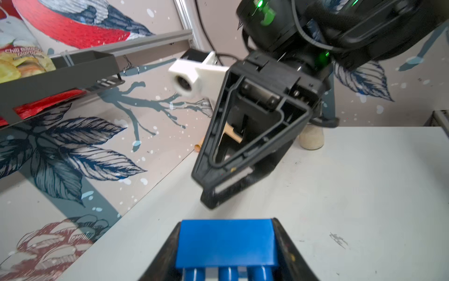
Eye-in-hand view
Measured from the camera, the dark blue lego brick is 7.0 cm away.
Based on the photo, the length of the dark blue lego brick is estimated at 4.3 cm.
